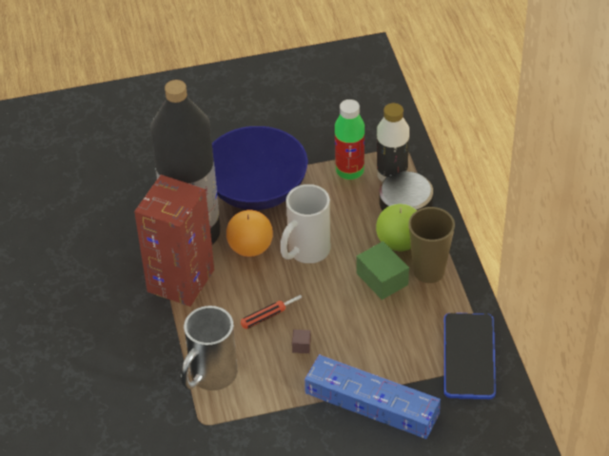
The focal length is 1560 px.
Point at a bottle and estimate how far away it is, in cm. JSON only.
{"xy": [392, 142], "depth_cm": 244.8}
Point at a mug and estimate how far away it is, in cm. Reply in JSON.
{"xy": [209, 350], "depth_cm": 218.3}
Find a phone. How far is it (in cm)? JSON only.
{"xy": [469, 356], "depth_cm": 227.4}
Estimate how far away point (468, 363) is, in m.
2.266
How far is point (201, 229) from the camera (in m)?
2.302
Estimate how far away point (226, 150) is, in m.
2.529
